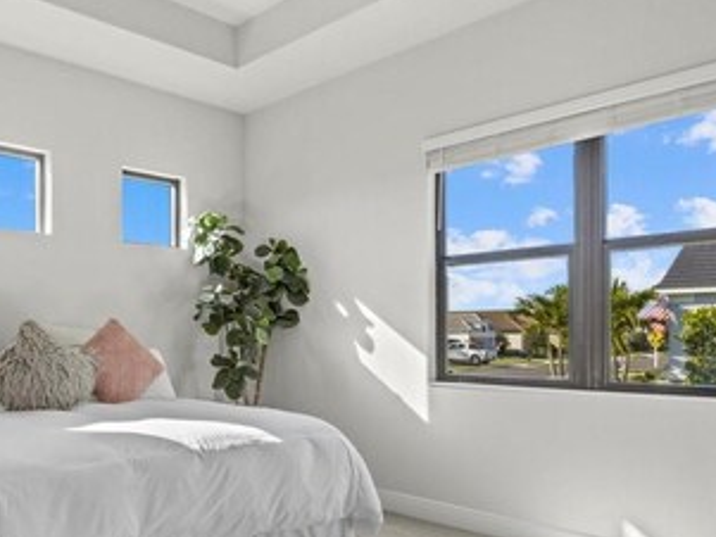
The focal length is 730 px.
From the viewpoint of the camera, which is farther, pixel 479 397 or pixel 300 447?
pixel 479 397

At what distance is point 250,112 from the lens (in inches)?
226

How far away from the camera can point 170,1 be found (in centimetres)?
447

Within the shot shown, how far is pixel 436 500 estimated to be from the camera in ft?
14.4

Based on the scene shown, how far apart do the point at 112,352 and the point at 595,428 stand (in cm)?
256

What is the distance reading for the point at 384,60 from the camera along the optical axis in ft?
16.1

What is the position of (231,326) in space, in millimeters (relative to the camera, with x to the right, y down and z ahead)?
(-884, 407, 4953)

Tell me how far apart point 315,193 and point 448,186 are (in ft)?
3.30

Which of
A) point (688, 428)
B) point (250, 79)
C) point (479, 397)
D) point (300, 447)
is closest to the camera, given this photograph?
point (300, 447)

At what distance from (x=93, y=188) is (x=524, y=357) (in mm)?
2870

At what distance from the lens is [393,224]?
187 inches

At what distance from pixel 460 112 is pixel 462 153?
9.5 inches

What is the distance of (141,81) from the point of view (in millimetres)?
4991

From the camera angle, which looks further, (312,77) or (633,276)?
(312,77)

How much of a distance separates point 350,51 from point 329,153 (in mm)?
714

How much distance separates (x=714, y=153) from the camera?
3.70 m

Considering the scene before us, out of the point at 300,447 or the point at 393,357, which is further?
the point at 393,357

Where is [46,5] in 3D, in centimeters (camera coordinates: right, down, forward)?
(-168, -141, 380)

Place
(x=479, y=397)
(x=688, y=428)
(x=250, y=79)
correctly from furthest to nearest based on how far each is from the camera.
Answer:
(x=250, y=79) > (x=479, y=397) > (x=688, y=428)

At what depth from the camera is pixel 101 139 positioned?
472cm

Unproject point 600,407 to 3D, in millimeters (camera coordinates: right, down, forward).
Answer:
(1176, 709, 3845)

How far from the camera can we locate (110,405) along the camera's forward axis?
362cm

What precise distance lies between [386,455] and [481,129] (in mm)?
2042
